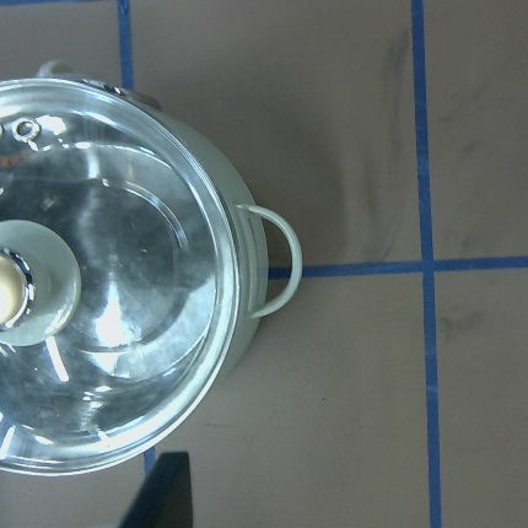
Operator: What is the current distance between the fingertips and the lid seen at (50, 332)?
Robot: 23.3 cm.
